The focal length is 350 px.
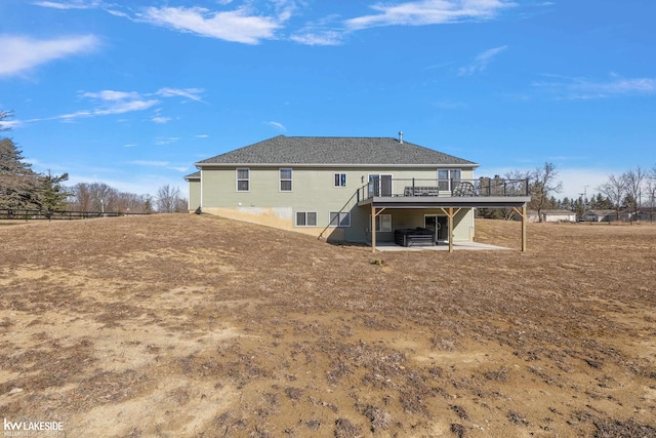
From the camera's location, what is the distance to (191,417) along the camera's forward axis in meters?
3.35

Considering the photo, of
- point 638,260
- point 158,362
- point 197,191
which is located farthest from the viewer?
point 197,191

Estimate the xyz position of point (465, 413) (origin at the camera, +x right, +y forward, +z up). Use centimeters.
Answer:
(138, 346, -195)

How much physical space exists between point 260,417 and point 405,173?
64.0 ft

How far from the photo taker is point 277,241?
54.2ft

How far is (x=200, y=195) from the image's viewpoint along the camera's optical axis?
21.8 metres

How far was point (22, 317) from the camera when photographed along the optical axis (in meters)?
6.31

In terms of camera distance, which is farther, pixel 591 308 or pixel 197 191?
pixel 197 191

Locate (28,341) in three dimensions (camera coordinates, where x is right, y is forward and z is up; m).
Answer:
(-4.56, 5.26, -1.86)

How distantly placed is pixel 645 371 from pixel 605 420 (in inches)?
66.3

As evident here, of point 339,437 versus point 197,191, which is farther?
point 197,191

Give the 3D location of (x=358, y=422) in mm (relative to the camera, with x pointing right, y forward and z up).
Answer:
(290, 3314, -1948)

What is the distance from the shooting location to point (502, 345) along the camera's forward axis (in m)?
5.33

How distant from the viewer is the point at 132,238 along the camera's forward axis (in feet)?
45.9

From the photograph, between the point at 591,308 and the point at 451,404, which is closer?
the point at 451,404

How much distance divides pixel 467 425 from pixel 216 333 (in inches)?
158

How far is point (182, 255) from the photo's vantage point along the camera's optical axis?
484 inches

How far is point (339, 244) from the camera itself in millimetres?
19391

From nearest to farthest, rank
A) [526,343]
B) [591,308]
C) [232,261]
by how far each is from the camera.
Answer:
[526,343]
[591,308]
[232,261]

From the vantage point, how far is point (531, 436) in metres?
3.12

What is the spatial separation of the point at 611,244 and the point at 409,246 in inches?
528

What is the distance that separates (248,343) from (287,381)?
4.70 feet

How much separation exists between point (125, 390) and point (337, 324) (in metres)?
3.48
